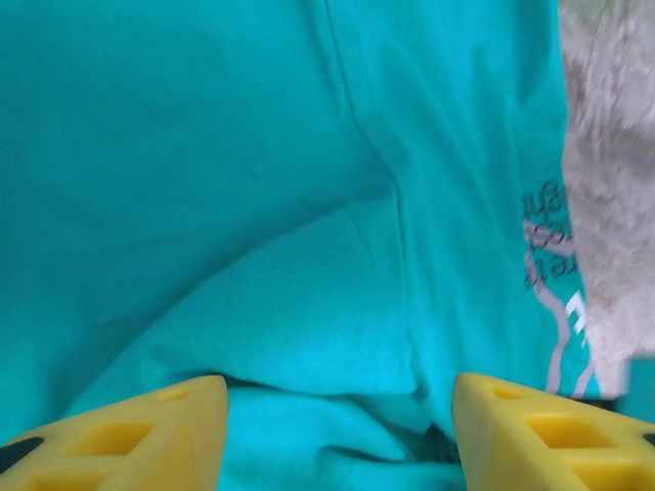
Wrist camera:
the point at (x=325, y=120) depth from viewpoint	7.3 inches
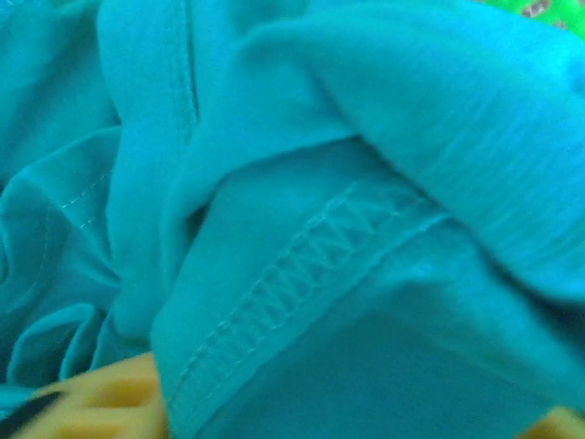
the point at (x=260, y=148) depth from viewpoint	2.4 inches
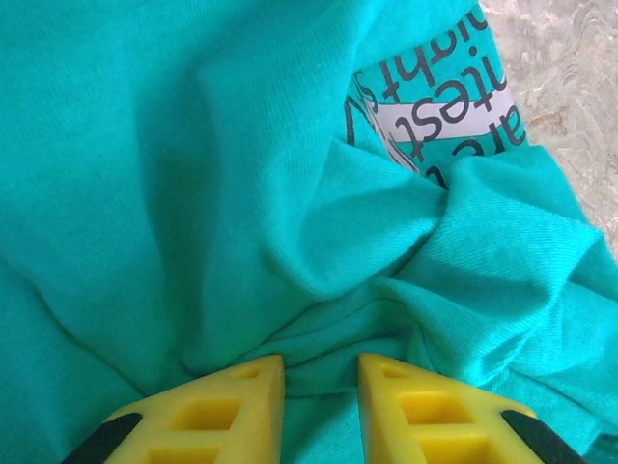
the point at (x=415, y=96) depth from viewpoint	4.8 inches
